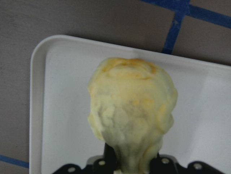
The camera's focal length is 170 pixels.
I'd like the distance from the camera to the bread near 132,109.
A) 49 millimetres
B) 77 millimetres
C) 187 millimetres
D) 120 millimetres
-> D
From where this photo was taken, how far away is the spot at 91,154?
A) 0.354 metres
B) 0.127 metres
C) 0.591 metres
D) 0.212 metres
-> D
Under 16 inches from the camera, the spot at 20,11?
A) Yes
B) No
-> A
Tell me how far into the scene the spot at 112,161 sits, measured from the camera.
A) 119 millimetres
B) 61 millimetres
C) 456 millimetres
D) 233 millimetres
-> A
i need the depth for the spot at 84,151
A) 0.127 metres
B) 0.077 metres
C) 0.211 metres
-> C
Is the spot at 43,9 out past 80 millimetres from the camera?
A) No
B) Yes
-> B
